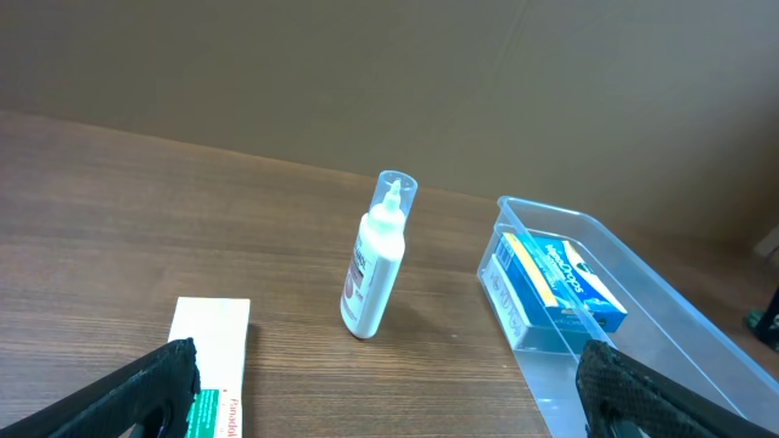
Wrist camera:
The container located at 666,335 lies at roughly 13.7 inches from the camera.
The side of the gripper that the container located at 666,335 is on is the right.
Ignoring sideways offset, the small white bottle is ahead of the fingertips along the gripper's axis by 7.1 inches.
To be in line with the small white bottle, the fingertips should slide 0.3 inches left.
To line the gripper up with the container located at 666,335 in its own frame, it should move 9.6 inches right and 6.8 inches down.
